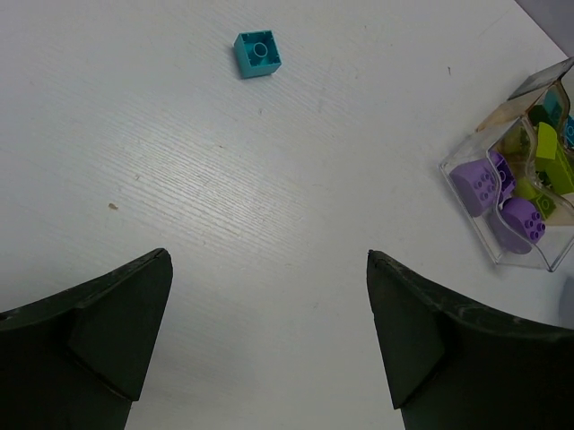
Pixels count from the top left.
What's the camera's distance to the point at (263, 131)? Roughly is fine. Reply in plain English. 13 inches or so.
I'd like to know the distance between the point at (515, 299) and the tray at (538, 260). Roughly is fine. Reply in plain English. The distance is about 3 inches.
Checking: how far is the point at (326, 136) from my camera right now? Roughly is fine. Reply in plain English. Estimated at 14 inches.
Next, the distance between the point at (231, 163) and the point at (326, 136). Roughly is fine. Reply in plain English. Around 4 inches, point to point.
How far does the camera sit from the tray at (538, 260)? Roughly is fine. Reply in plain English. About 15 inches from the camera.
